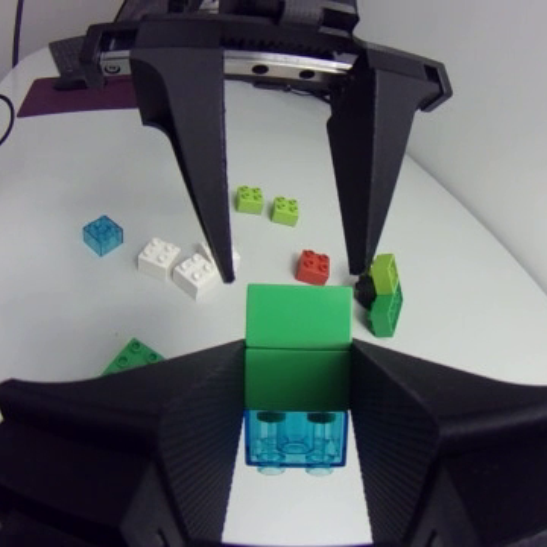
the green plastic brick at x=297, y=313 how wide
I'd say 0.018 metres.

